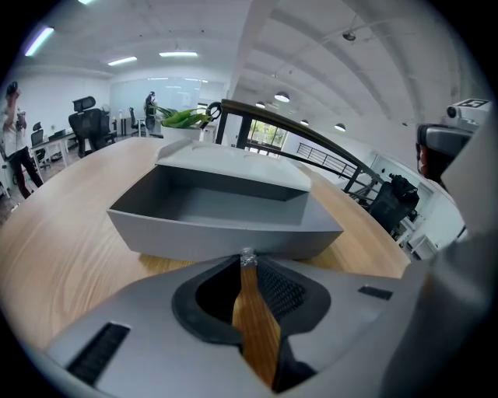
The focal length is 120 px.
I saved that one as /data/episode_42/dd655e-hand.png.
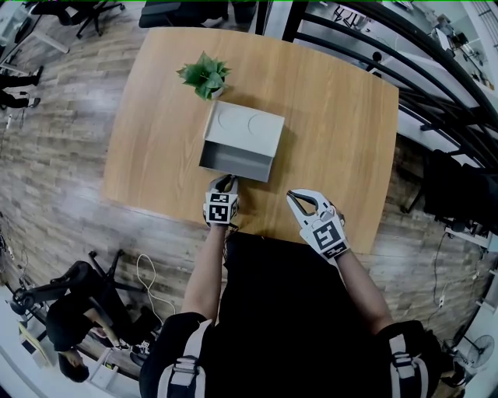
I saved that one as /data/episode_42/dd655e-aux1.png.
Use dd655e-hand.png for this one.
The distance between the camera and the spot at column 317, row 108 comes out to 4412 millimetres.
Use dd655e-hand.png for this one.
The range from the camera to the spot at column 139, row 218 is 81 millimetres.
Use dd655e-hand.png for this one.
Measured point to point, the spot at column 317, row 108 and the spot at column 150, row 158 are 7005 millimetres apart.
